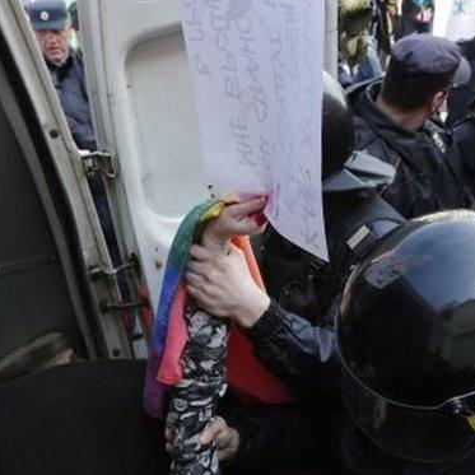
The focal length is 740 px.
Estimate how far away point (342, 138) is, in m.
2.076
